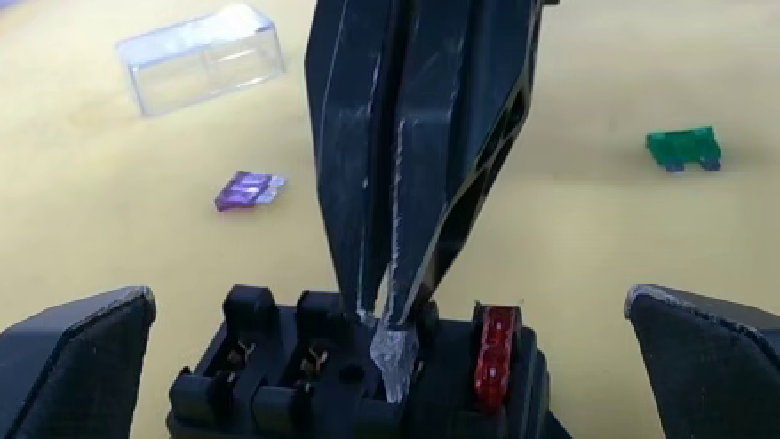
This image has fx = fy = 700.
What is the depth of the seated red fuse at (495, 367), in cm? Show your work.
True size ≈ 1.7 cm
Edge pixels: (493, 413), (499, 307)
Size in the image = √((499 − 493)² + (413 − 307)²) = 106 px
Distance from the camera = focal length × true size ÷ size in the image = 700 × 1.7 ÷ 106 = 11.2 cm
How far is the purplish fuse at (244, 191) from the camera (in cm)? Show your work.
True size ≈ 2.0 cm
Edge pixels: (221, 191), (279, 191)
Size in the image = 279 − 221 = 58 px
Distance from the camera = focal length × true size ÷ size in the image = 700 × 2.0 ÷ 58 = 24.1 cm
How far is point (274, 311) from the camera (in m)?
0.136
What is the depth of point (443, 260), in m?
0.109
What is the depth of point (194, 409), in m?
0.120
